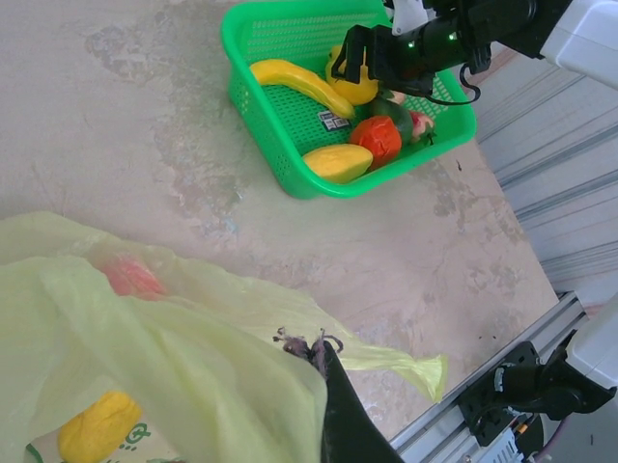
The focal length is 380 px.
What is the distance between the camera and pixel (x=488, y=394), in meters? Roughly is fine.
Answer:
0.53 meters
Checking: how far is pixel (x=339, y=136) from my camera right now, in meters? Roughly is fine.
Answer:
0.57 meters
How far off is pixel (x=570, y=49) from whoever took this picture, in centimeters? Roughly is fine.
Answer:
32 centimeters
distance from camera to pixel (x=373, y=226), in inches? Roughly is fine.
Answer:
22 inches
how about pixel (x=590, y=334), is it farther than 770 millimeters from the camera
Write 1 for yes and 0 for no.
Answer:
0
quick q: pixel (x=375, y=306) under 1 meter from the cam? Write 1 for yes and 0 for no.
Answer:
1
